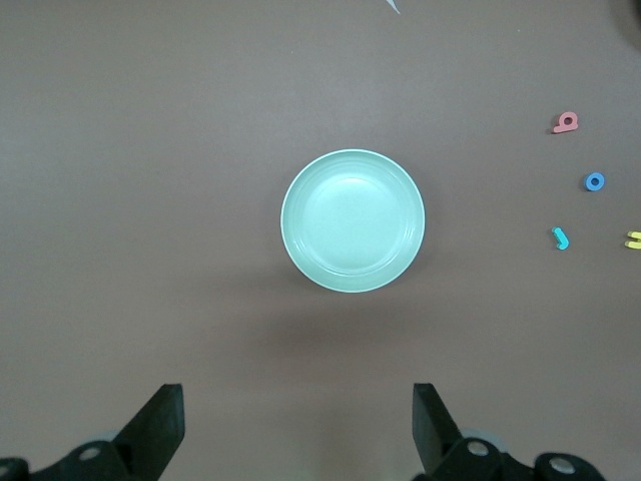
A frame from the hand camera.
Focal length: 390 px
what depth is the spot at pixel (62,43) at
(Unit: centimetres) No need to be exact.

52cm

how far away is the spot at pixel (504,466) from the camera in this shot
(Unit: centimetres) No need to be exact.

10cm

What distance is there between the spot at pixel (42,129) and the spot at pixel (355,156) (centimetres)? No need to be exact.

44cm

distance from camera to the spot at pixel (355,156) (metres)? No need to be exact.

0.52m

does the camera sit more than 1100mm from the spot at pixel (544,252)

no

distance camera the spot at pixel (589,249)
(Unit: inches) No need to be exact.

22in

